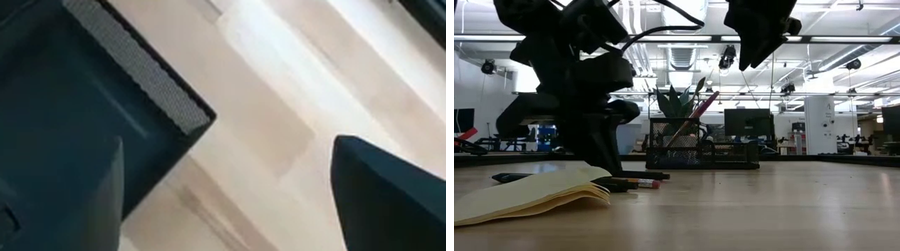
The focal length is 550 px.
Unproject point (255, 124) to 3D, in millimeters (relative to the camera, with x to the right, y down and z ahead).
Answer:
(20, -1, 341)

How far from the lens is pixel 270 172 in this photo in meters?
0.34

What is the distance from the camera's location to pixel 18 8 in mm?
249

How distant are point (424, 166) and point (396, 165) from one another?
0.32 metres

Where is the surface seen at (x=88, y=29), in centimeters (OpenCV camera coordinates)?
(-7.6, -5.4, 29.9)

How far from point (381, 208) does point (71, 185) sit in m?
0.05

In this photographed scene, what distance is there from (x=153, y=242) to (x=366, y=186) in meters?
0.22

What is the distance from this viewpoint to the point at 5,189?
26.9cm

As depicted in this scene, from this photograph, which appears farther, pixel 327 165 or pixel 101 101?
pixel 327 165

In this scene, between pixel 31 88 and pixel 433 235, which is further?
pixel 31 88

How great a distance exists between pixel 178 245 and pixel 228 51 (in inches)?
4.87

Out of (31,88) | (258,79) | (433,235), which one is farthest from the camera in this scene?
(258,79)

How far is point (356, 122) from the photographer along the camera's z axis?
0.37 meters

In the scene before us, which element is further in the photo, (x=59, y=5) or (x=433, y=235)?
(x=59, y=5)

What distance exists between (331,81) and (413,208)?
301 millimetres

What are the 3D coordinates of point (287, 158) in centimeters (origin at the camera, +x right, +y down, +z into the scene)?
(3.9, 1.9, 34.5)

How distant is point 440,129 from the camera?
0.40 metres

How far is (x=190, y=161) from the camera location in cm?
31.7

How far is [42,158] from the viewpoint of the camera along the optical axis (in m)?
0.28

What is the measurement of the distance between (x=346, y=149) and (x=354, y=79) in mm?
291

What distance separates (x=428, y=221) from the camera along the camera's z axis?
0.249ft

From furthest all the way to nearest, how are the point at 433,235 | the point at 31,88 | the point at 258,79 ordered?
the point at 258,79
the point at 31,88
the point at 433,235

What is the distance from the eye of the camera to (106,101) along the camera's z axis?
301mm
